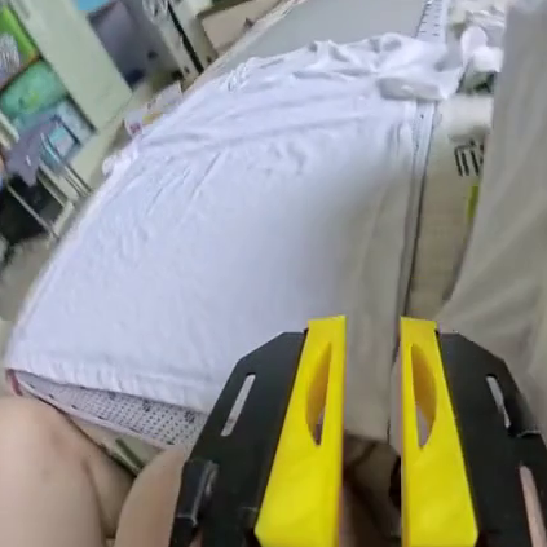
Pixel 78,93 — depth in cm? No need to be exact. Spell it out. Two hundred centimetres.
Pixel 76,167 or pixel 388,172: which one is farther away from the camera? Pixel 76,167.
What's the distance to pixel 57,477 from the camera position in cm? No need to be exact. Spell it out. Thirty centimetres.
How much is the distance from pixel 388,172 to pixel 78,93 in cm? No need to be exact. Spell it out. Two hundred thirty-four centimetres.
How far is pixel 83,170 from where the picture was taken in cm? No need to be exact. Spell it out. Two hundred nine centimetres.
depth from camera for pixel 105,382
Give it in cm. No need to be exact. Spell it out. Thirty-four centimetres.
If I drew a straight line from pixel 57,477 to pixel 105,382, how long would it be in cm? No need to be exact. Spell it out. Eleven centimetres.
